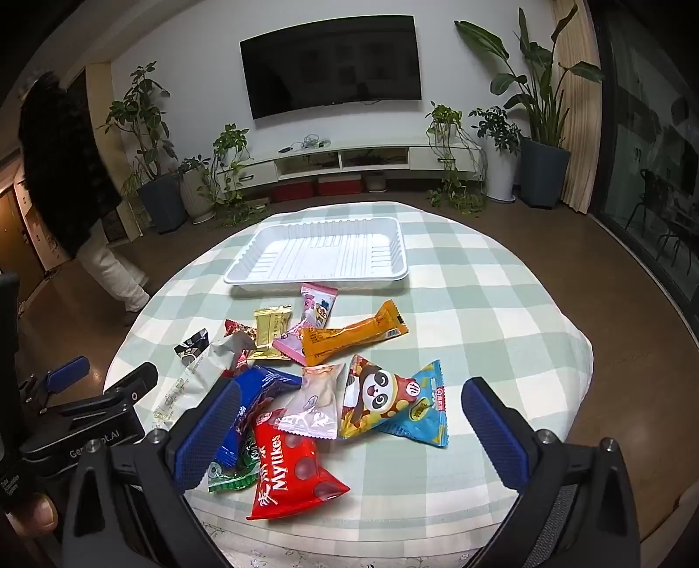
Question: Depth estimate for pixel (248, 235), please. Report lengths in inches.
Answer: Maybe 22.0 in.

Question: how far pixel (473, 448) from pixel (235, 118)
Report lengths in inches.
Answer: ~96.0 in

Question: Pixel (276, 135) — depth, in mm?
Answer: The camera is 1808 mm from pixel (276, 135).

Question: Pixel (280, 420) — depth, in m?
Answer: 0.193 m or so.

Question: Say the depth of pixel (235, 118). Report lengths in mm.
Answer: That's 1660 mm.

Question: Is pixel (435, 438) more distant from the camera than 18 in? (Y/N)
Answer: N

